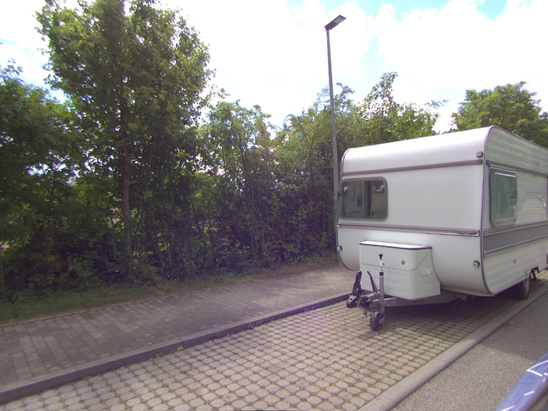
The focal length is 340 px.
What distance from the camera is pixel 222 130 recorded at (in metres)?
7.18

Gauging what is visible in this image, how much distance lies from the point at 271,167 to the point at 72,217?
4.43 meters

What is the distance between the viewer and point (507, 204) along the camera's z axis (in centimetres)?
475

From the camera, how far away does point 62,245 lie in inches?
240

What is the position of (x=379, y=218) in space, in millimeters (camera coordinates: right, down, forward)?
(1555, 186, 5074)

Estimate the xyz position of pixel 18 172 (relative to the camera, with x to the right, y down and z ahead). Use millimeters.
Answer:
(-4130, -512, 5381)

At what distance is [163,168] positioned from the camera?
22.5 ft

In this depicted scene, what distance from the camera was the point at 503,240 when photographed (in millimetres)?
4414

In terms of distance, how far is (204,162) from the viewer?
7098mm

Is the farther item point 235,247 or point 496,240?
point 235,247

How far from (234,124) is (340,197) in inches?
117

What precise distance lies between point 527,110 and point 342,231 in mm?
20110

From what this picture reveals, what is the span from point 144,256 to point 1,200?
2.38 meters

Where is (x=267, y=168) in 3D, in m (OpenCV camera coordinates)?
(-0.17, -0.93, 8.84)

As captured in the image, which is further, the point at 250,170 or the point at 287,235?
the point at 287,235

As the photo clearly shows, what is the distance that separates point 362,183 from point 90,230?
15.7ft

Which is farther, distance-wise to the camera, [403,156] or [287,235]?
[287,235]

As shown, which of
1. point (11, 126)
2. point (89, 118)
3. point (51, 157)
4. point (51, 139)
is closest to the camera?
point (11, 126)

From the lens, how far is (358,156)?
548 centimetres

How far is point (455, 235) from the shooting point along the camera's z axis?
4253 millimetres

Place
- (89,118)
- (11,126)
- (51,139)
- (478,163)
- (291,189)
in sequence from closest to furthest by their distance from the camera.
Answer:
(478,163) < (11,126) < (51,139) < (89,118) < (291,189)

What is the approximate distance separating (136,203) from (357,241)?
4.33m

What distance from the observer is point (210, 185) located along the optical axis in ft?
25.4
